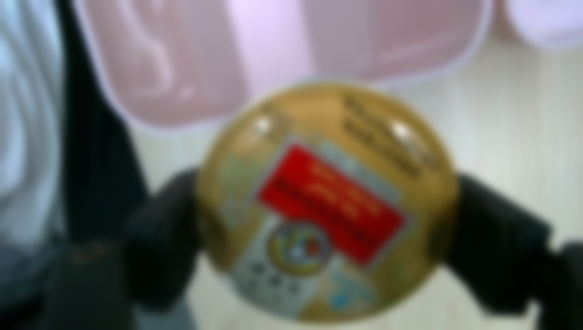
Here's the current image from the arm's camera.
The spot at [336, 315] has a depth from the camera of 8 centimeters.
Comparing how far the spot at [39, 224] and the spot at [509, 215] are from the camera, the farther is the spot at [39, 224].
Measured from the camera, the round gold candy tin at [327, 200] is 7 centimeters away.
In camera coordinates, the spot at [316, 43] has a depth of 24 centimeters.
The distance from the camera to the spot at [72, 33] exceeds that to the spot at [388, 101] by 21 centimeters.
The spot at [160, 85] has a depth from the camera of 24 centimeters.
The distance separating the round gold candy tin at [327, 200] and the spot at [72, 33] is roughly 32 centimeters.
